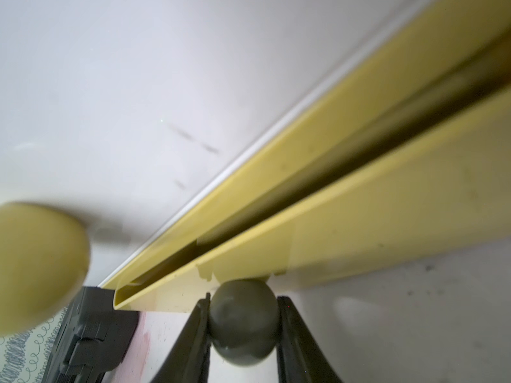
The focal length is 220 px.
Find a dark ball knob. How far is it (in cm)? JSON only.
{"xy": [243, 303], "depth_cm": 7.9}
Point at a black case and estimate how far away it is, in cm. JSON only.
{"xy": [97, 330], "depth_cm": 24.1}
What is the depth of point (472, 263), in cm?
6.7
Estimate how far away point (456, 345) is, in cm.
6.4
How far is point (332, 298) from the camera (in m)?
0.096
